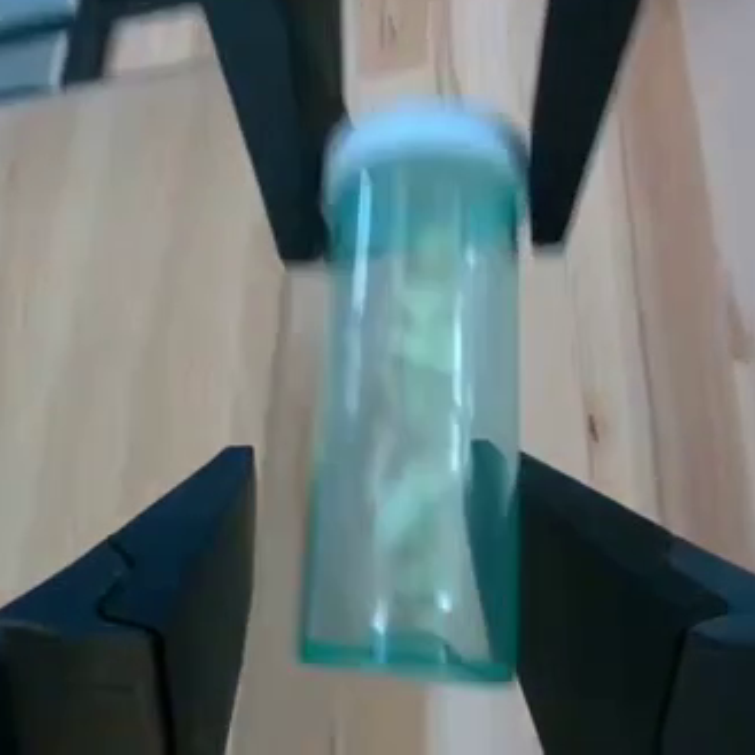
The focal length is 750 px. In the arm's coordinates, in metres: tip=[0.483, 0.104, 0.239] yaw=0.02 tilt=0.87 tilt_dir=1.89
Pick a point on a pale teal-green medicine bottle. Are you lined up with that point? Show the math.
Pale teal-green medicine bottle: at (411, 510)
Going straight down, the gripper lands at: (363, 478)
Offset right in the picture: about 0.012 m
Offset up in the picture: about -0.012 m
Picture right, in the arm's axes = (cos(yaw), sin(yaw)) = (cos(0.02), sin(0.02)) = (1.000, 0.020)
Picture up, in the arm's axes = (-sin(yaw), cos(yaw)) = (-0.020, 1.000)
Move = offset right * picture right + offset up * picture up = 0.012 * (1.000, 0.020) + (-0.012) * (-0.020, 1.000) = (0.012, -0.012) m
New position = tip + move = (0.483, 0.104) + (0.012, -0.012) = (0.495, 0.092) m
Distance to move = sqrt(0.012^2 + (-0.012)^2) = 0.017 m
Lined up (within 0.02 m)? 0.017 < 0.02, so yes
